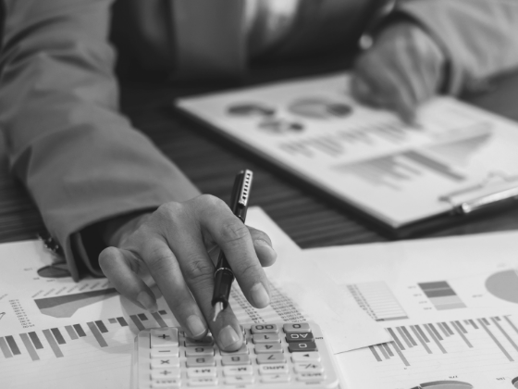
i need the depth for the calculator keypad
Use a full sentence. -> The photo places the calculator keypad at a depth of 733 millimetres.
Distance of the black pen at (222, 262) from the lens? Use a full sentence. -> The range from the camera to the black pen at (222, 262) is 797 millimetres.
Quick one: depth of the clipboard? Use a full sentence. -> From the viewpoint of this photo, the clipboard is 1067 millimetres away.
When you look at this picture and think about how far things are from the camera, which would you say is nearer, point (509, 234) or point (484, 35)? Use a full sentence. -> Looking at point (509, 234) and point (484, 35), what sits nearer the lens is point (509, 234).
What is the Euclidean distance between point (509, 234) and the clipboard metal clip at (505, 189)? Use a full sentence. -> Measured in 3D, the distance from point (509, 234) to the clipboard metal clip at (505, 189) is 57 millimetres.
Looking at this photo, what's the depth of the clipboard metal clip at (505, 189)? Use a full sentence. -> The clipboard metal clip at (505, 189) lies at roughly 980 millimetres from the camera.
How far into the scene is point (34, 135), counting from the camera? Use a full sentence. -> From where the picture was taken, point (34, 135) is about 961 millimetres away.
